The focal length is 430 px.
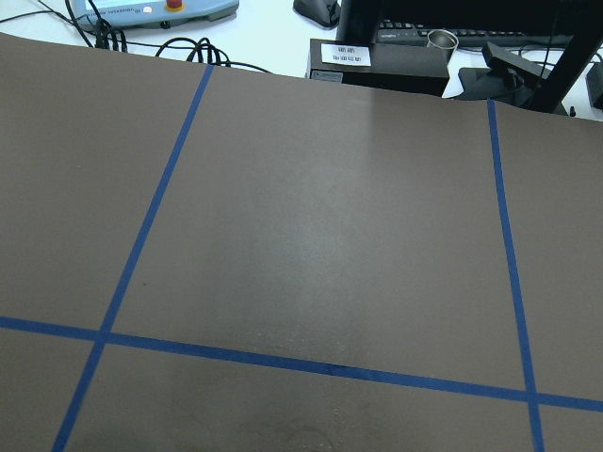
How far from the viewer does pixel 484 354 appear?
0.422 metres

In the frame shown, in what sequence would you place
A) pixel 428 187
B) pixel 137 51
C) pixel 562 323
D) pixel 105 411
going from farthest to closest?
pixel 137 51
pixel 428 187
pixel 562 323
pixel 105 411

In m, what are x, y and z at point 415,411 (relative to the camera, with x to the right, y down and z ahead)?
(0.101, 0.167, 0.388)

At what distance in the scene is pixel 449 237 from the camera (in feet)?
1.611

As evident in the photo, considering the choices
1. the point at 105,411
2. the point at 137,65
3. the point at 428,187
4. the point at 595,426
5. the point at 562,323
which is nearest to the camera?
the point at 105,411

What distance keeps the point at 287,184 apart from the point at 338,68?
0.279 m

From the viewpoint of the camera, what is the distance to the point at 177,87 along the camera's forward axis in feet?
1.923

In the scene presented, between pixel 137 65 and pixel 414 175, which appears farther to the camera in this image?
pixel 137 65

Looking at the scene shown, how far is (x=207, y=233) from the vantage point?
1.536 feet

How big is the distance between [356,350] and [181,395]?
163 millimetres

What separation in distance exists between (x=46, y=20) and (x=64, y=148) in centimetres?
45.5

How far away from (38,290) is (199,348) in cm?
16.9

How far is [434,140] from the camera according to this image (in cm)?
57.1

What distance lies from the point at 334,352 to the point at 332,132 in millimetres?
286

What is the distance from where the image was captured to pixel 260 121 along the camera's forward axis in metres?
0.564

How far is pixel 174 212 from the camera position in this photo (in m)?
0.480

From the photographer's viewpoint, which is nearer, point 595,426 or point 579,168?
point 595,426

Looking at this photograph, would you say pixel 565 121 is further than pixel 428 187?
Yes

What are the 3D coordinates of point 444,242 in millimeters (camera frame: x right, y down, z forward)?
(160, 20, 487)

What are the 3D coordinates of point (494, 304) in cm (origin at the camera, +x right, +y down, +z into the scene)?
(20.0, 8.3, 45.1)

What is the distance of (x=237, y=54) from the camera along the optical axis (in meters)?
0.798

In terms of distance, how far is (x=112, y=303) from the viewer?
1.373ft

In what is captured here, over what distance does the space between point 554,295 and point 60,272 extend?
0.511 metres
